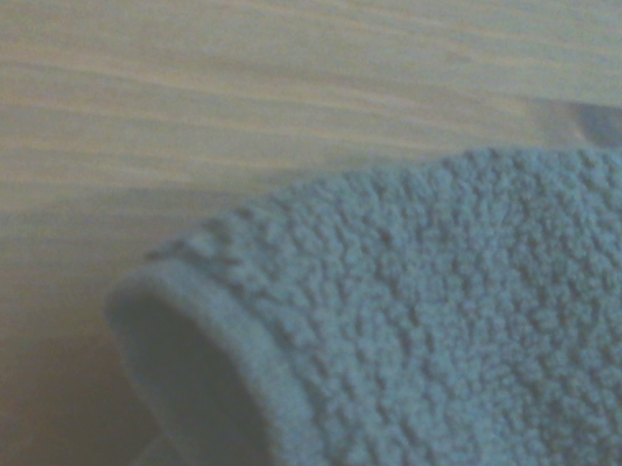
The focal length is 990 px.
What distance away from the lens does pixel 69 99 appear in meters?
0.153

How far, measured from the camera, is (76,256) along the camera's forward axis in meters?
0.147

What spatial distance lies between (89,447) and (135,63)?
6.2 cm

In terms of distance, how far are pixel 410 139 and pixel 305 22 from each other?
30 mm

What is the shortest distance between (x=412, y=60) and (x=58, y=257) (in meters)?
0.087

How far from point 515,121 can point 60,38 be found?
0.100 metres

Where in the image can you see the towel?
(492, 417)

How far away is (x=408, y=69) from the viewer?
198 mm

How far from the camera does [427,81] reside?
200mm

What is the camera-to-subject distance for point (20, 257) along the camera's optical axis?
14.1 centimetres

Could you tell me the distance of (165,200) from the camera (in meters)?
0.158

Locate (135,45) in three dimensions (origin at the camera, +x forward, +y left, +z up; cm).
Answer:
(16.3, 2.9, 3.1)

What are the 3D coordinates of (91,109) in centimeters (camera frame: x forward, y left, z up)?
(15.5, 3.4, 1.9)

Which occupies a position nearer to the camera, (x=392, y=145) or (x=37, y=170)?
(x=37, y=170)

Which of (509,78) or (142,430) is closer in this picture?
(142,430)

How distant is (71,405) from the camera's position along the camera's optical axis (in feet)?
0.459

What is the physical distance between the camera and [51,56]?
15.3 cm
